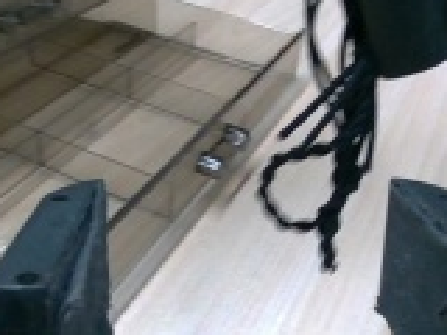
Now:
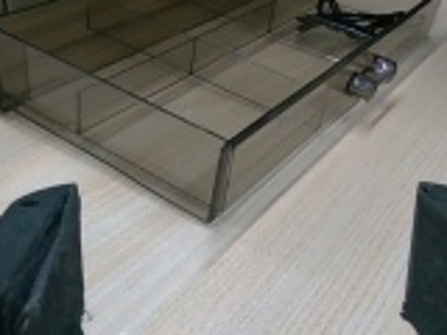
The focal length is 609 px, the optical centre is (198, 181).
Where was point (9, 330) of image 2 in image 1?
on the gripper
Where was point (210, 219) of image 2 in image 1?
out of view
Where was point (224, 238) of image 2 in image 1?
out of view
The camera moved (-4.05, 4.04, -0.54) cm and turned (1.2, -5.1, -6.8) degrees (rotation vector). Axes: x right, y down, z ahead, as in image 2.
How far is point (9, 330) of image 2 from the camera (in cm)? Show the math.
Match in image 1: it moves with the camera, so can't triangulate
Depth ≈ 6.5 cm
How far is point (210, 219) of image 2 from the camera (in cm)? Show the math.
Match in image 1: out of view, so can't triangulate
Depth ≈ 19.7 cm
